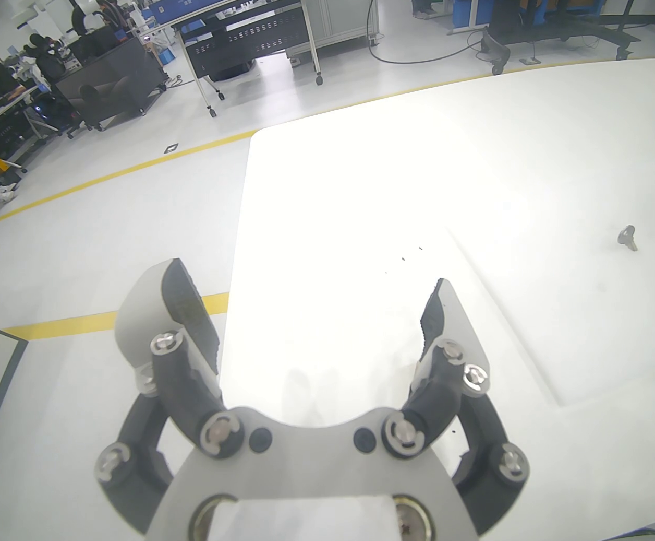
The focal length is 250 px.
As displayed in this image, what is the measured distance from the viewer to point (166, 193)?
1714mm

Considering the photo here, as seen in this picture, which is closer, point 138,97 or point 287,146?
point 287,146

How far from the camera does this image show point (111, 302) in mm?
1275

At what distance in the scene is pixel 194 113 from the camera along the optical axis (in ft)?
7.820

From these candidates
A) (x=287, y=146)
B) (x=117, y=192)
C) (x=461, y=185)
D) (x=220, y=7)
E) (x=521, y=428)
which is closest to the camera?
(x=521, y=428)

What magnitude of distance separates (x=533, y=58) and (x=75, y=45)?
13.869 feet

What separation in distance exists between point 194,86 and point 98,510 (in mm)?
3840

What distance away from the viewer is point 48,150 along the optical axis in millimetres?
2924

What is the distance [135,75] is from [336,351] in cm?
386.9

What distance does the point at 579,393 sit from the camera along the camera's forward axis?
7.24 inches

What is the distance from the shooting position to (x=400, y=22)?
107.31 inches

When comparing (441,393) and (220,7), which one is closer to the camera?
(441,393)

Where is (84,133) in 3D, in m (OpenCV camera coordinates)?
(-3.158, -1.783, 2.884)

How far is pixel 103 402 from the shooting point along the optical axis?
3.283ft

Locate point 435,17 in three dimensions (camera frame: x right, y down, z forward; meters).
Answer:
(1.225, -2.856, 2.632)

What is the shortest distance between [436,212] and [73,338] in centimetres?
178.4

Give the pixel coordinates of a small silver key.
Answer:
(628,237)

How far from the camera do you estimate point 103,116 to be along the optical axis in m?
2.566
